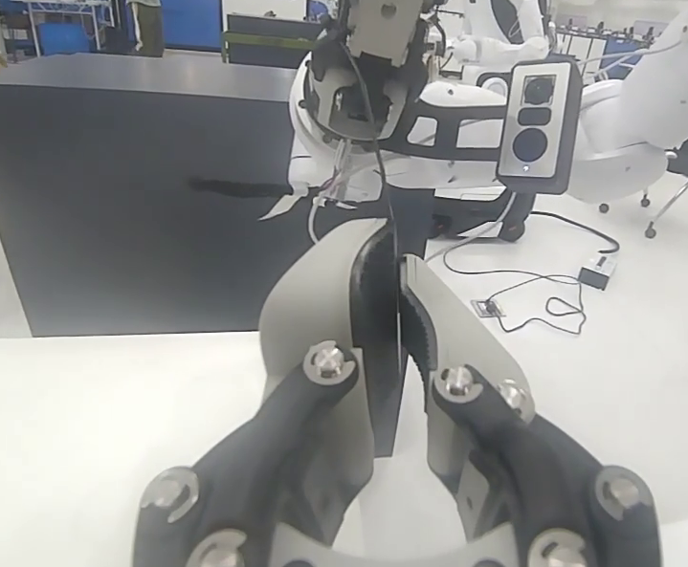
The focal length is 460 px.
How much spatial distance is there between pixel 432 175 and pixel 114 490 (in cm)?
39.4

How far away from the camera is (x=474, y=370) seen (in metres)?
0.09

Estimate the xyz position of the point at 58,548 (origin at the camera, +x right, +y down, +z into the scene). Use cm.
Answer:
(-23.1, 21.5, 39.3)

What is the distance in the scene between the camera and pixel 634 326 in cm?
187.5

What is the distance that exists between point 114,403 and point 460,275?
183.5cm

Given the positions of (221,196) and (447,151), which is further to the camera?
(221,196)

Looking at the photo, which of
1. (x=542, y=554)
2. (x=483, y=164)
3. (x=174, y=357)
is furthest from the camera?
(x=174, y=357)

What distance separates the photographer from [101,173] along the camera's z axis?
0.77 meters

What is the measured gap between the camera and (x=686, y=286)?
217.8cm

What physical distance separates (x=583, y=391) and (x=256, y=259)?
1293mm

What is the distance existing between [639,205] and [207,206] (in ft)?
11.05

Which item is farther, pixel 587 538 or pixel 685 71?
pixel 685 71

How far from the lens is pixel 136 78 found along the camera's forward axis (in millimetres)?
790

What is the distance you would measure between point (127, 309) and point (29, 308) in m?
0.17

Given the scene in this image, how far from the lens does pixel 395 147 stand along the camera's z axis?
29.3 centimetres

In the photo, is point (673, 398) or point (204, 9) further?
point (204, 9)

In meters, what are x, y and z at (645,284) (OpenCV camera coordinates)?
(1.553, 0.009, 2.177)

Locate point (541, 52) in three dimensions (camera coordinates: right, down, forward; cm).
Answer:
(82.1, -97.3, 178.5)

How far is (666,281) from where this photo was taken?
2.22m

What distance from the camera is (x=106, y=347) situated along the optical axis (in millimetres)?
599

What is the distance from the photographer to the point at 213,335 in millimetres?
624

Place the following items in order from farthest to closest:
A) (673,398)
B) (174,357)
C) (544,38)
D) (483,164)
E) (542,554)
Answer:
(544,38)
(673,398)
(174,357)
(483,164)
(542,554)

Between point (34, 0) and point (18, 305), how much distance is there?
510.2 cm
